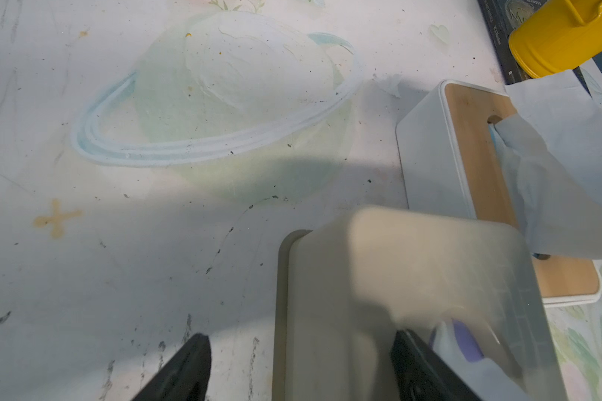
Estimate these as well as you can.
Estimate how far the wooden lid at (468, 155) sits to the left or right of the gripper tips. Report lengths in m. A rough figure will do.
0.13m right.
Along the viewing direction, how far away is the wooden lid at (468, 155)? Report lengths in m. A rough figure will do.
0.20m.
